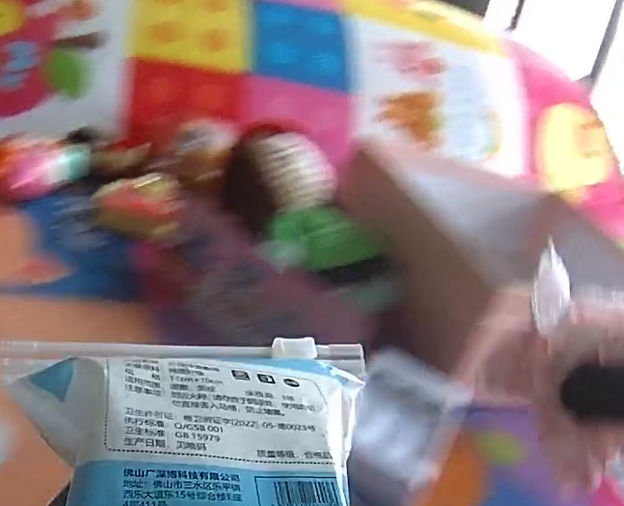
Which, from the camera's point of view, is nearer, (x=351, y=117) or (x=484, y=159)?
(x=351, y=117)

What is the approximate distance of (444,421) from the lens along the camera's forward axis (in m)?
0.282

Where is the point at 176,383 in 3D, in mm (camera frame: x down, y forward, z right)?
(24, 120, -25)

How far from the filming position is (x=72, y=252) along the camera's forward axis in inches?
13.23

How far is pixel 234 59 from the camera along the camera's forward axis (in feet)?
1.762

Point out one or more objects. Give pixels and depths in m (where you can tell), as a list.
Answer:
- box [458,214]
- blurred cloth [590,329]
- white battery charger [405,426]: 0.279 m

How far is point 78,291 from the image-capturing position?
0.306 meters

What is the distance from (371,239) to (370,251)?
0.034 feet

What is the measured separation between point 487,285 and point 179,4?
375mm

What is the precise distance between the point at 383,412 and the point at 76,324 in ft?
0.468

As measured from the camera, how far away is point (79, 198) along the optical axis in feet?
1.296

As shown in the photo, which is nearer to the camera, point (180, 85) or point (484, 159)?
point (180, 85)

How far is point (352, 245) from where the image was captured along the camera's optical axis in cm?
36.9

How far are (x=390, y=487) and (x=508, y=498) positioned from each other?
6.9 centimetres

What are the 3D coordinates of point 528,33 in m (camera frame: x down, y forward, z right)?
(-1.175, 3.262, 1.172)

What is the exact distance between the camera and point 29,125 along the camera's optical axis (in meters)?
0.452

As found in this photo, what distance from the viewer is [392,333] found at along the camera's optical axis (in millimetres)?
364

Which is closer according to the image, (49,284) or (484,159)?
(49,284)
